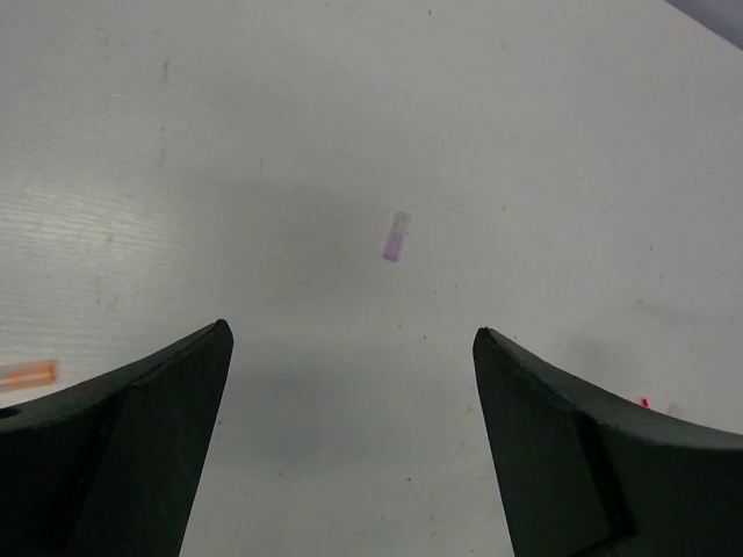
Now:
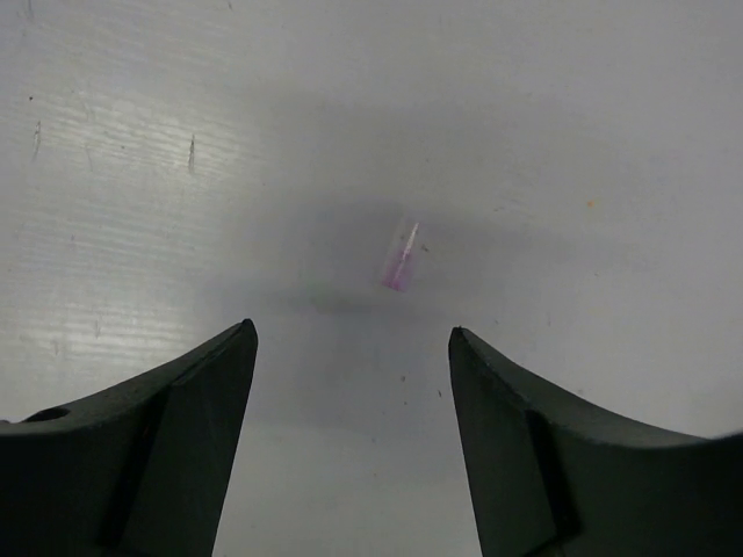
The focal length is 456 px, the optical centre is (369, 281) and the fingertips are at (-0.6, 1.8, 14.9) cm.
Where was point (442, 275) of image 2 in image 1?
[421, 251]
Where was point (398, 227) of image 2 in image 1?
[390, 218]
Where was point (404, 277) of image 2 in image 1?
[398, 251]
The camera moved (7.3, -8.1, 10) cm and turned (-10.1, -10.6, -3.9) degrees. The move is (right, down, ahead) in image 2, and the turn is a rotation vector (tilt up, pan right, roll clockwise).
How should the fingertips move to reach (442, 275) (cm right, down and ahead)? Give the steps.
Match in image 1: (421, 251)
Lens distortion: small
With the camera's turn undone = (421, 251) rotated by (10.1, 10.6, 3.9) degrees = (517, 172)
Parallax in y = 172 − 275 = -103 px
Pixels from centre = 172 − 281 = -109 px
Depth = (focal length × move down − pixels from centre × move ahead) ÷ parallax = (456 × (-8.1) − (-109) × 10) ÷ (-103) = (-3693.6 − (-1090)) ÷ (-103) = -2603.6 ÷ (-103) = 25.3 cm
Right of the camera = (x − centre x) × depth ÷ focal length = (442 − 369) × 25.3 ÷ 456 = 4.1 cm
Down from the camera = (y − centre y) × depth ÷ focal length = (275 − 281) × 25.3 ÷ 456 = -0.3 cm
Offset = (right, down, depth) − fingertips = (4.1, -0.3, 25.3) − (-0.6, 1.8, 14.9) = (4.7, -2.1, 10.4) cm
Would closing now pinch that exact spot? no
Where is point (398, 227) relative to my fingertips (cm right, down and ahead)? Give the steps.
Match in image 1: (390, 218)
Lens distortion: small
With the camera's turn undone = (390, 218) rotated by (10.1, 10.6, 3.9) degrees = (487, 135)
Parallax in y = 135 − 227 = -92 px
Pixels from centre = 135 − 281 = -146 px
Depth = (focal length × move down − pixels from centre × move ahead) ÷ parallax = (456 × (-8.1) − (-146) × 10) ÷ (-92) = (-3693.6 − (-1460)) ÷ (-92) = -2233.6 ÷ (-92) = 24.3 cm
Right of the camera = (x − centre x) × depth ÷ focal length = (398 − 369) × 24.3 ÷ 456 = 1.5 cm
Down from the camera = (y − centre y) × depth ÷ focal length = (227 − 281) × 24.3 ÷ 456 = -2.9 cm
Offset = (right, down, depth) − fingertips = (1.5, -2.9, 24.3) − (-0.6, 1.8, 14.9) = (2.1, -4.7, 9.4) cm
Would closing now pinch that exact spot? no
